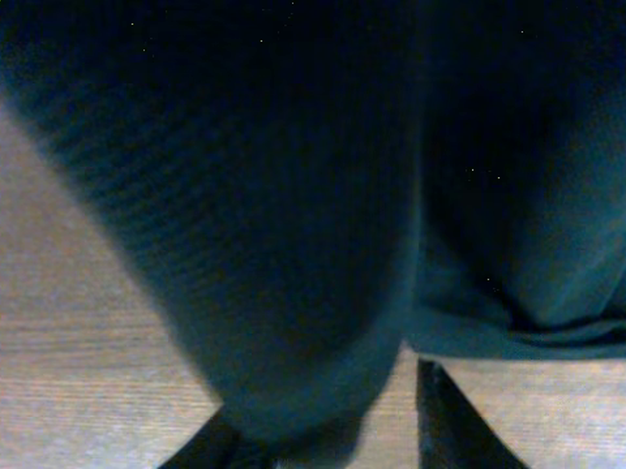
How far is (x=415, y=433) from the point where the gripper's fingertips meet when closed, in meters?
0.127

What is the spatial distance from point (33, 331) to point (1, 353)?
0.069 ft

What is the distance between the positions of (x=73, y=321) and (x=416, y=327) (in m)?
0.197

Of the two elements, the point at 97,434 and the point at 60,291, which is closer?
the point at 97,434

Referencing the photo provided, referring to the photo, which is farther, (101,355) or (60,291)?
(60,291)

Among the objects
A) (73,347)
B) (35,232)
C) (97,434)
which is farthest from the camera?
(35,232)

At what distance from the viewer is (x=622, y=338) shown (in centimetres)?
18.7

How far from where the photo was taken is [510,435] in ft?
0.622

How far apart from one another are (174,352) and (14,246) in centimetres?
13.8

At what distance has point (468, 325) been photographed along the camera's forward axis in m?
0.197

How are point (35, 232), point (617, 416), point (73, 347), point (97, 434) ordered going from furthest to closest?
point (35, 232) > point (73, 347) > point (97, 434) > point (617, 416)

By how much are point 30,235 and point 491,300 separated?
0.282 metres

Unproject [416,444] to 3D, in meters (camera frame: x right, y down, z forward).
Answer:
(0.049, 0.099, 0.196)

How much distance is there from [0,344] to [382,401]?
0.737ft

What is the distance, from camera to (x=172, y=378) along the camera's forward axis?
229 mm

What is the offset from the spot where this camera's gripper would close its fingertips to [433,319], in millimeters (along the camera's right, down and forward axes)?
(54, 6, 105)

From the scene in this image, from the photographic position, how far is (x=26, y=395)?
0.791ft

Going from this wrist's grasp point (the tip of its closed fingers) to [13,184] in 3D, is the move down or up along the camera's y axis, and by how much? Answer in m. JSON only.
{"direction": "up", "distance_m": 0.070}

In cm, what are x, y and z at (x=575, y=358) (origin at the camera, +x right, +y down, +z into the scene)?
(12.4, 5.9, 19.3)

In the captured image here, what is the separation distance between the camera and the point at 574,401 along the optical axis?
0.189m

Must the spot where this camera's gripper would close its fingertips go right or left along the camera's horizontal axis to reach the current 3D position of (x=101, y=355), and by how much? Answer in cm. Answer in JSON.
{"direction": "left", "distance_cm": 12.3}

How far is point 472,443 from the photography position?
6.0cm

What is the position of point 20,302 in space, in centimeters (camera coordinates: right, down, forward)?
(-17.8, 4.2, 26.4)

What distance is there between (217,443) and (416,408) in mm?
162

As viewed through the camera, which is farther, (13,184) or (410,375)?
(13,184)

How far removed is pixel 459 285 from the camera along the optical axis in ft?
0.624

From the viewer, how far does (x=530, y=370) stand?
19.8 centimetres
